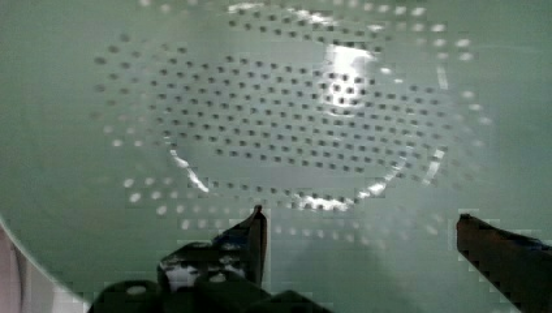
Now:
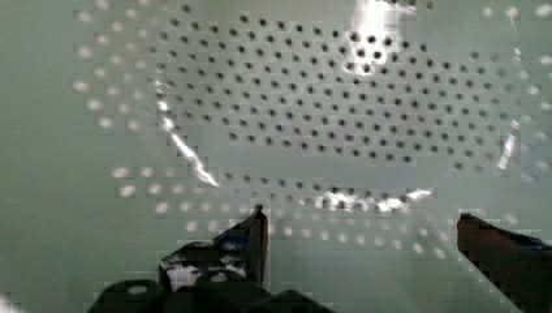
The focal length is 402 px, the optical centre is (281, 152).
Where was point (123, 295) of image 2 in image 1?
on the gripper
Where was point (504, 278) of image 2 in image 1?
on the gripper
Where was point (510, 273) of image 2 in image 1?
on the gripper
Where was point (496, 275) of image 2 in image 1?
on the gripper
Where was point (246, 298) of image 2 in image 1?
on the gripper
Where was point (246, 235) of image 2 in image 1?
on the gripper
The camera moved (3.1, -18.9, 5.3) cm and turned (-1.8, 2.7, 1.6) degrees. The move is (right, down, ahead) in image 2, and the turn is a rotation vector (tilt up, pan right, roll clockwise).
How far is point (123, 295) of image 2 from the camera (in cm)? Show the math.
In image 1: it moves with the camera, so can't triangulate
Depth by eye ≈ 9.6 cm
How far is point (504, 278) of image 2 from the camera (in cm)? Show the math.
In image 1: it moves with the camera, so can't triangulate
Depth by eye ≈ 13.8 cm
